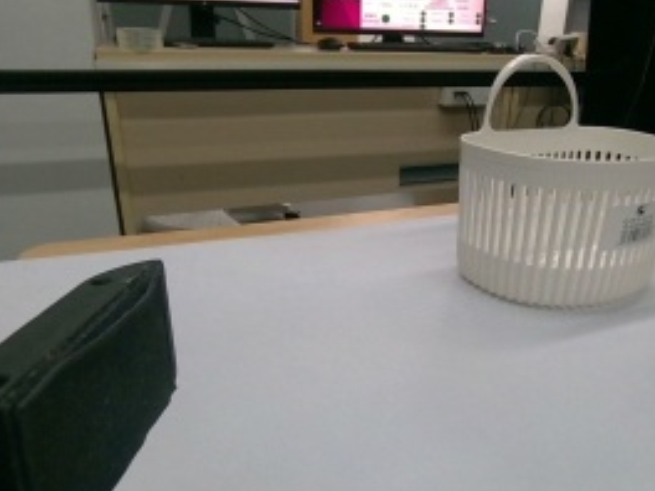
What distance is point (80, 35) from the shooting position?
4.092 ft

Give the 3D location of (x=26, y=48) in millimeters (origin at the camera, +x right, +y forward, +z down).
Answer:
(-655, 1220, -431)

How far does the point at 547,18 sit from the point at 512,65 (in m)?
3.27

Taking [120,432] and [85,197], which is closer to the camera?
[120,432]

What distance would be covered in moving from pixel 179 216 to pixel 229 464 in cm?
134.7

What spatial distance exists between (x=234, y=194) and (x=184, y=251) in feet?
3.62

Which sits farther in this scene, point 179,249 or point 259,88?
point 259,88

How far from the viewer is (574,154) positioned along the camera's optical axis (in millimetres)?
424

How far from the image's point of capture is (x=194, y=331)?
0.33m

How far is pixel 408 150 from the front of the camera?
5.387ft

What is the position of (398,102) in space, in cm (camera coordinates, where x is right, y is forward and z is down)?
(21.0, 156.5, -41.9)

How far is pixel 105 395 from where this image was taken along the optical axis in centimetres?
7.2

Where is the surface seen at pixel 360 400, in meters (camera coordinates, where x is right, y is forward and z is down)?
(0.017, 0.264, 0.076)

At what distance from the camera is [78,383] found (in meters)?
0.07

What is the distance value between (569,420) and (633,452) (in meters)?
0.03

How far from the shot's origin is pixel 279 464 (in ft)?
0.74

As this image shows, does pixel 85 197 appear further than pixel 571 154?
Yes

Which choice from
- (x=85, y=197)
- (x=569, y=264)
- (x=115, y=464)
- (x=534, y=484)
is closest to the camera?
(x=115, y=464)

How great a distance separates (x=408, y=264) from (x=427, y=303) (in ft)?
0.23

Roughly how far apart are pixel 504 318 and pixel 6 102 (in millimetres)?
1297

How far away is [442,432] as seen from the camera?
24.1 cm

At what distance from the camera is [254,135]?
4.857ft

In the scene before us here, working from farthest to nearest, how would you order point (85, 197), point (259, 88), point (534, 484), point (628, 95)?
point (85, 197)
point (628, 95)
point (259, 88)
point (534, 484)
